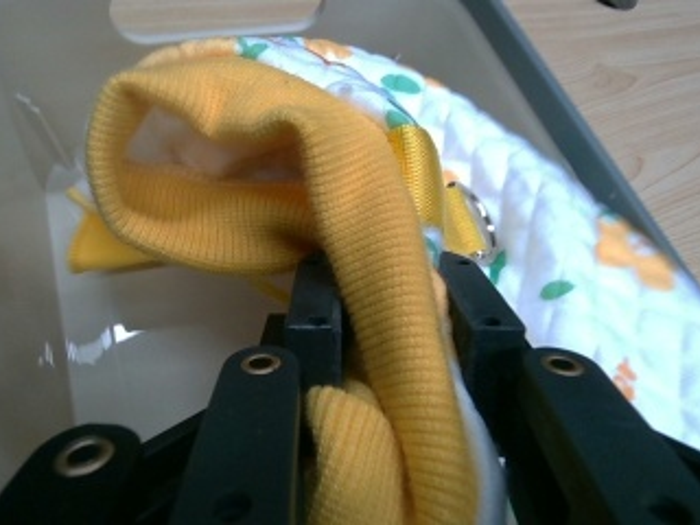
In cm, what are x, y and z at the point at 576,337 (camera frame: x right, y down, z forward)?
(4.8, 1.6, 10.3)

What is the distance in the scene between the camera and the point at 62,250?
0.186 metres

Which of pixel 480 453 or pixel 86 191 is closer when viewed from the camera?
pixel 480 453

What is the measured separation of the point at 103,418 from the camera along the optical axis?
0.163 m

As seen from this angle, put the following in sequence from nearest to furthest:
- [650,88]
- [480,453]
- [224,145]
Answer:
[480,453], [224,145], [650,88]

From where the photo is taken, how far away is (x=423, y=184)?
0.103 metres

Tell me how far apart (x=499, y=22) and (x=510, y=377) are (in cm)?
15.4

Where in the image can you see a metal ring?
[469,213]

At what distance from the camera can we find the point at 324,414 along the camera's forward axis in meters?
0.071

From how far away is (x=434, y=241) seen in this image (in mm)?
102

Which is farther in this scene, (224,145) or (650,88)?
(650,88)

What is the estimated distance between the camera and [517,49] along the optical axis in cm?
17.6

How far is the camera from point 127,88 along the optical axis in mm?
89

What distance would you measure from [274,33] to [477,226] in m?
0.130

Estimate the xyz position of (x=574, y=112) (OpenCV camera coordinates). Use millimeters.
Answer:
(76, -51, 162)

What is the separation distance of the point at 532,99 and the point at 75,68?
0.171 m

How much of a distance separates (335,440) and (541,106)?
0.148 m

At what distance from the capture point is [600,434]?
5.6cm
